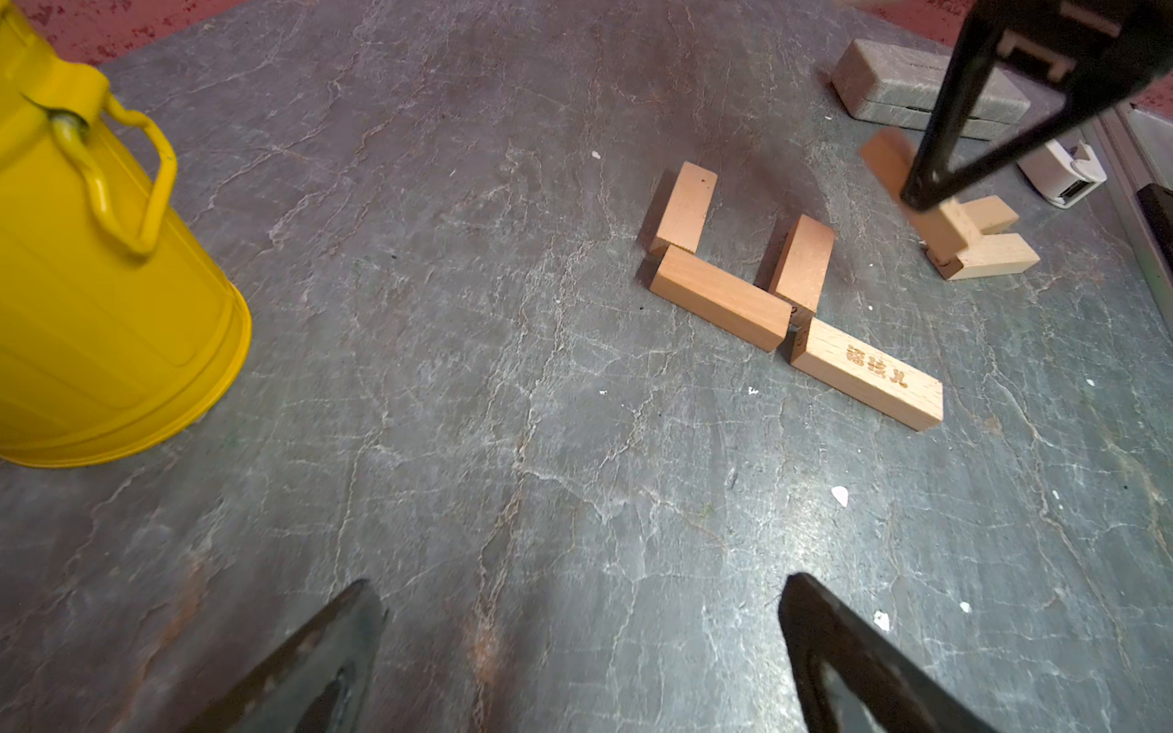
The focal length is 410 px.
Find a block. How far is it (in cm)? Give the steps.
Location: (698, 286)
Endpoints: (659, 267), (787, 332)
Span in the image = sqrt((787 - 659)^2 + (332 - 267)^2) = 144 px
Physical span ≈ 7.7 cm
Distance = focal length * physical span / span in the image = 410 * 7.7 / 144 = 21.9 cm
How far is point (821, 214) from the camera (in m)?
0.30
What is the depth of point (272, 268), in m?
0.20
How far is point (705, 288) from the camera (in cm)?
22.8
